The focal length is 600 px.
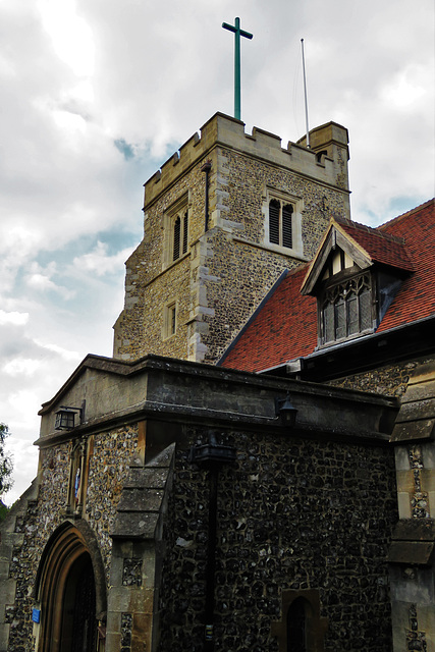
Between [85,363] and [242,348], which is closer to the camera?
[85,363]

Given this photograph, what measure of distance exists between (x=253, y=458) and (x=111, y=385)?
237cm

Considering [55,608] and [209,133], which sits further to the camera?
[209,133]

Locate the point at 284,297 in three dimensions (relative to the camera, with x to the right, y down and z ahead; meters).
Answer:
(1.96, -0.82, 17.53)

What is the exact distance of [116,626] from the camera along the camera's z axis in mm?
6941

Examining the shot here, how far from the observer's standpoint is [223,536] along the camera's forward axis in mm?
7949

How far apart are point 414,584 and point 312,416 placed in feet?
9.04

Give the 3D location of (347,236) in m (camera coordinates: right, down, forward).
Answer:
(2.68, -1.83, 12.36)

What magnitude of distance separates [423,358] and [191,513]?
5.01m

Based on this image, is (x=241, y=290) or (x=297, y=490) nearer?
(x=297, y=490)

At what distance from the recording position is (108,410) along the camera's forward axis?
352 inches

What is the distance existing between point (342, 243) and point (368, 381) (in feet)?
9.95

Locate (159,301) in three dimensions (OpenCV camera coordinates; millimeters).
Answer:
(-1971, -847, 20438)

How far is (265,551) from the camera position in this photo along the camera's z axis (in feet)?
27.0

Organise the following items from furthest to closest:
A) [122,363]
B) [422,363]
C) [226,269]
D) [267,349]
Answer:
[226,269] > [267,349] > [422,363] > [122,363]

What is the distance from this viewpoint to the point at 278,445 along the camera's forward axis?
8.82m

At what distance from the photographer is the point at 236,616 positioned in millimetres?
7777

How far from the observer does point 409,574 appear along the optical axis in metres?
8.71

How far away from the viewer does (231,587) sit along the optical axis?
782 centimetres

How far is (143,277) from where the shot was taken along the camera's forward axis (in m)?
21.8

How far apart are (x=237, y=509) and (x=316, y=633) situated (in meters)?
2.15

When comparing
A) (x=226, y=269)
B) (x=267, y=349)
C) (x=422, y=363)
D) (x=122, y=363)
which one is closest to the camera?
(x=122, y=363)

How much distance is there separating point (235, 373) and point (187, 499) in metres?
1.98
